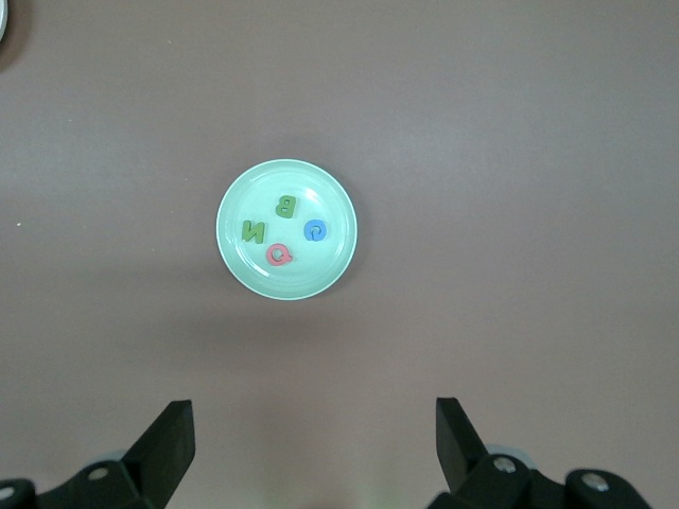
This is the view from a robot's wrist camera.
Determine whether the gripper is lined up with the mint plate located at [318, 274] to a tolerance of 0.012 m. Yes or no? no
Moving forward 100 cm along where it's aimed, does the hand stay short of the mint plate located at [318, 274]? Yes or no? no
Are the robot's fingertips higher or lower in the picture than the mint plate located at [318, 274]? lower
